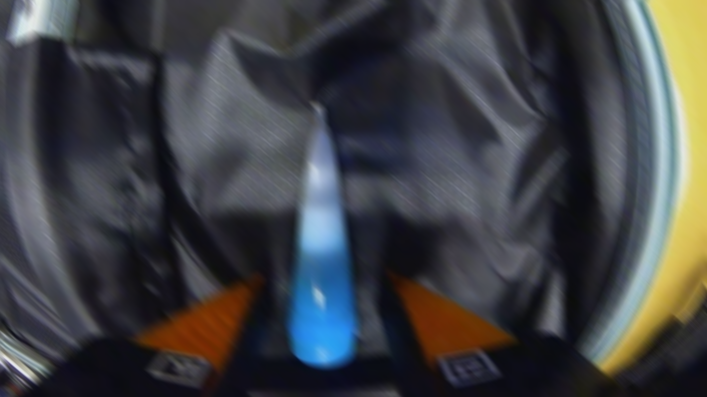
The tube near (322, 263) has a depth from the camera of 12.6 cm.
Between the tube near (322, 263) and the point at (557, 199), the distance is 11.8 cm.
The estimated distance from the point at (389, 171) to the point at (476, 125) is 4.7 cm.
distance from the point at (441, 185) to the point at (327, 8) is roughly 10.3 cm
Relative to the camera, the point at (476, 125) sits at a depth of 13.3 cm.
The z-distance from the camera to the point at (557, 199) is 13.6 cm.
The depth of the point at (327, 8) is 11.4 cm.
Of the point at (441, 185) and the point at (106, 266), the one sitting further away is the point at (441, 185).
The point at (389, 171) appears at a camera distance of 13.6 cm.
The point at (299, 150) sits 13.1 cm from the camera.
